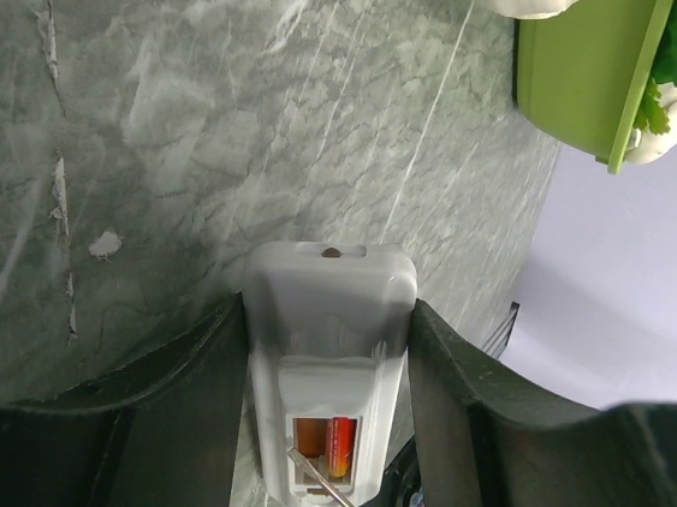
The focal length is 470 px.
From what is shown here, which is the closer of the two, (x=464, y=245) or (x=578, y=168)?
(x=464, y=245)

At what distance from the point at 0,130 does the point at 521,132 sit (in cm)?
37.0

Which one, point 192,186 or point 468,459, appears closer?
point 468,459

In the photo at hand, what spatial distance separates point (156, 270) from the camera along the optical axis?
0.12 meters

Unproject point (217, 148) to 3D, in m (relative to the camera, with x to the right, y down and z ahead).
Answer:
(-0.032, -0.028, 0.124)

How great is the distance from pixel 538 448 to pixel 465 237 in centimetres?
31.1

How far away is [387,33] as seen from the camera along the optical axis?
0.560 ft

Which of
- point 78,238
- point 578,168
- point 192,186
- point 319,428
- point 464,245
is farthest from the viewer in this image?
point 578,168

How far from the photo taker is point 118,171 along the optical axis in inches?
4.06

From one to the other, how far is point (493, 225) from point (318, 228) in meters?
0.27

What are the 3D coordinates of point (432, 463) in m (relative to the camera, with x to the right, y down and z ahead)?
(0.019, 0.042, 0.094)

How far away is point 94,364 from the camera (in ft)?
0.38

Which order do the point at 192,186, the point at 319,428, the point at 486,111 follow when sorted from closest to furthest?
1. the point at 192,186
2. the point at 319,428
3. the point at 486,111

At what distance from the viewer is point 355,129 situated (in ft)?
0.57

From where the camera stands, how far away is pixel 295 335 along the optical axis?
0.13 m

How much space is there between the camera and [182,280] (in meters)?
0.13

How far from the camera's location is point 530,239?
0.61 m

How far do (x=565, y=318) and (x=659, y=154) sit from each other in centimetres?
41.4

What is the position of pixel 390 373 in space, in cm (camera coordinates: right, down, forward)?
(1.6, 3.7, 14.5)

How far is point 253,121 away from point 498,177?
0.28 m

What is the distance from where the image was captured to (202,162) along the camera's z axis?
0.399ft

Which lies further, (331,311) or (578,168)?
(578,168)

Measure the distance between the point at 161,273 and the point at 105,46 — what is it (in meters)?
0.06
